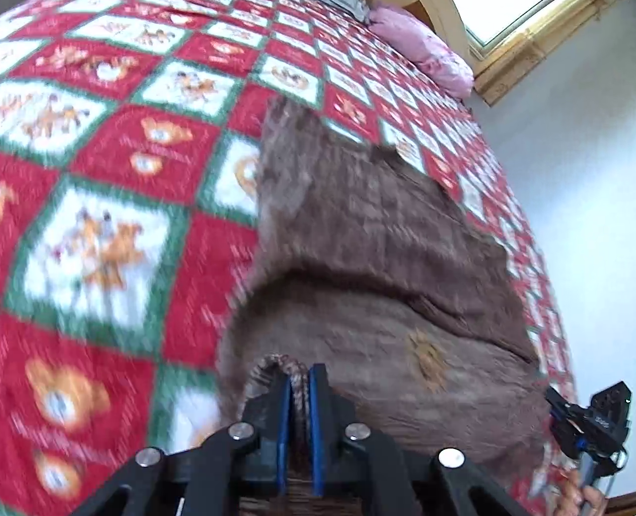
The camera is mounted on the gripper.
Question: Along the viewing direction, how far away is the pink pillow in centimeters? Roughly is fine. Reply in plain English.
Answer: I'd say 107 cm.

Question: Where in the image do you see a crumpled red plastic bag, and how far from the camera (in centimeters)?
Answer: I'd need a view that shows the crumpled red plastic bag, and this one doesn't.

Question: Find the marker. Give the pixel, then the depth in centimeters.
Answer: The camera can't see the marker from here.

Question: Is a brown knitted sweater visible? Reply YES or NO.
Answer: YES.

